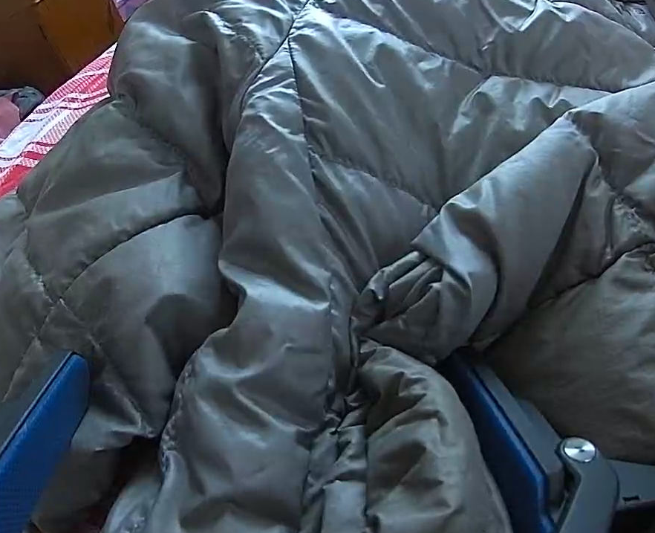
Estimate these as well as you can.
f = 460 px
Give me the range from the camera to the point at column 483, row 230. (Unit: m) It's about 0.104 m away.
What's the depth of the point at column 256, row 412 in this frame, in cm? Somewhere near 9.3 cm.
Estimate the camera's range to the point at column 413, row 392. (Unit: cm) It's roughly 9.4 cm from the lens.
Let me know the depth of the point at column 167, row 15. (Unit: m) The depth is 0.168 m.
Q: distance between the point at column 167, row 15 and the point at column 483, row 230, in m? Close to 0.158 m.
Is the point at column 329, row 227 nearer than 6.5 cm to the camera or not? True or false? False.
